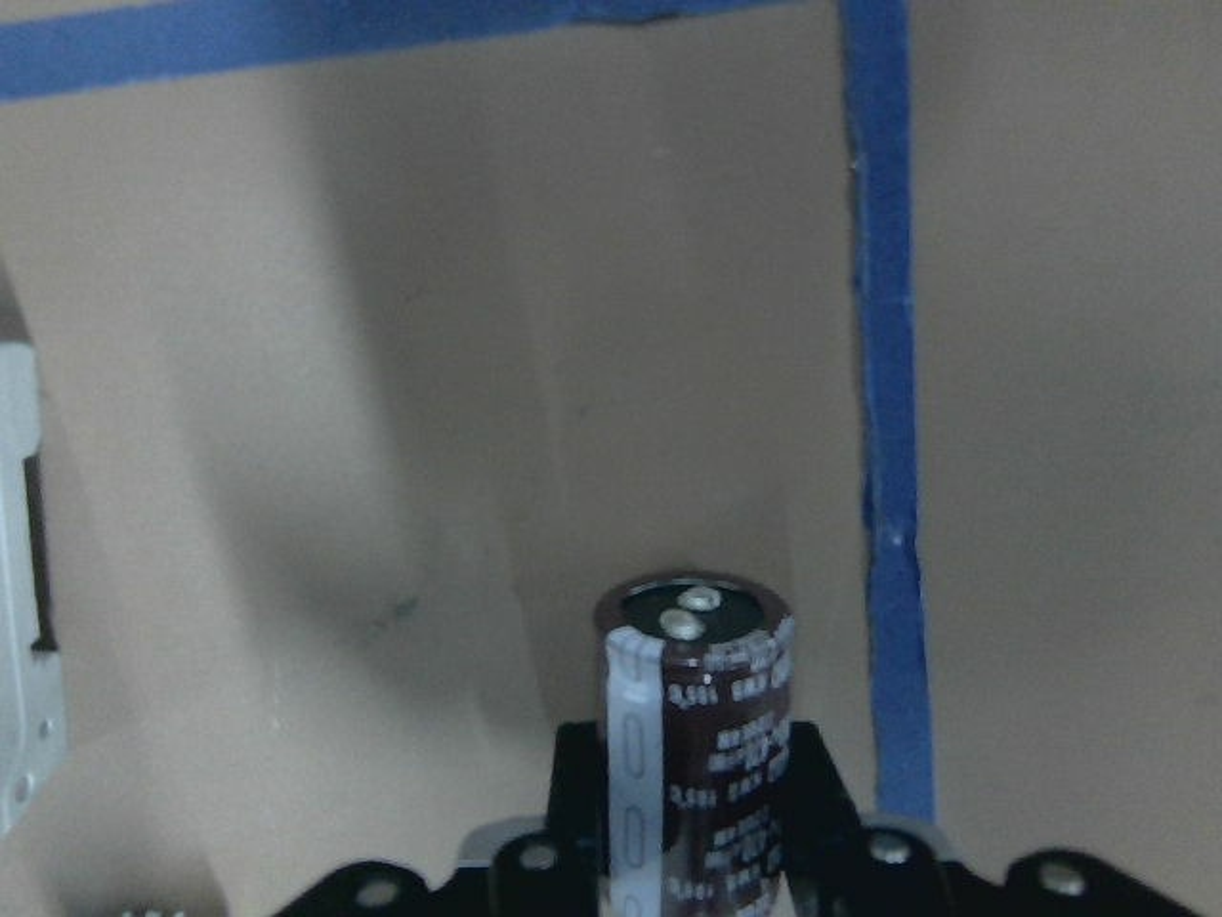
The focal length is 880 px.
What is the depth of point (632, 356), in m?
0.141
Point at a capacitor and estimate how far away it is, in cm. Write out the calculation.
Location: (697, 663)
Edge pixels: (604, 744), (787, 744)
Size in pixels = 787 - 604 = 183 px
Physical size: about 2.8 cm
Depth = focal length * physical size / size in pixels = 880 * 2.8 / 183 = 13.5 cm
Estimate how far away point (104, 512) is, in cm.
14.5
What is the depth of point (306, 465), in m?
0.144
